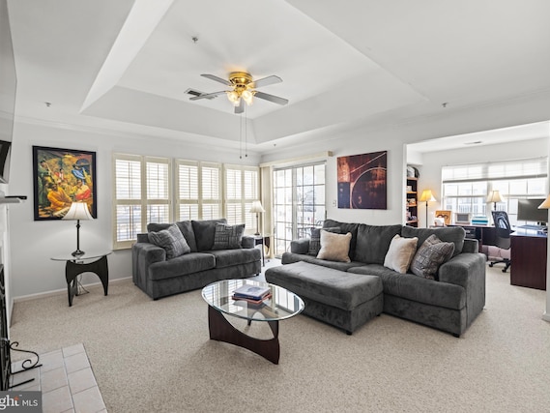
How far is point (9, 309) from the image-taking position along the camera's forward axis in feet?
10.8

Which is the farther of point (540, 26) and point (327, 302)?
point (327, 302)

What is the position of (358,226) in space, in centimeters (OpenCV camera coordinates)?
(122, 30, 421)

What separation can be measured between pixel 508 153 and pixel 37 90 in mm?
7618

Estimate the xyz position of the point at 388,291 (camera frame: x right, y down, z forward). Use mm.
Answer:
(1247, 935, 3164)

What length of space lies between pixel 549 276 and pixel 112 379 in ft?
14.1

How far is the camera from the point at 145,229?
499 cm

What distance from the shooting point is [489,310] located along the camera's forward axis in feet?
10.9

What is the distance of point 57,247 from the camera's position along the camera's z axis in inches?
167

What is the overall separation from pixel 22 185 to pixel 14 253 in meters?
0.91

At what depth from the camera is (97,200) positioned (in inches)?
179

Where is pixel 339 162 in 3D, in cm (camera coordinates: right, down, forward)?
(116, -77, 513)

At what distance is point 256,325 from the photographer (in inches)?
120

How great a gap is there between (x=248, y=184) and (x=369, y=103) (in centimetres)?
330

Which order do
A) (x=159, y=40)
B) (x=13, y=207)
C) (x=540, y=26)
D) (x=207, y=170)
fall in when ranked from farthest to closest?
(x=207, y=170)
(x=13, y=207)
(x=159, y=40)
(x=540, y=26)

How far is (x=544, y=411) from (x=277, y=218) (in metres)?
5.19

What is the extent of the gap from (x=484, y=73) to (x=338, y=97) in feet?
5.63

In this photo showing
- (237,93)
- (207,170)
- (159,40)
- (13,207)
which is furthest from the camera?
(207,170)

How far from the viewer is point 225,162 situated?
237 inches

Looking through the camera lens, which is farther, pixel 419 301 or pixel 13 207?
pixel 13 207

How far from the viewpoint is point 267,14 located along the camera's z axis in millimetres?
2347

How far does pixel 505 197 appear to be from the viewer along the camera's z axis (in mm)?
5869
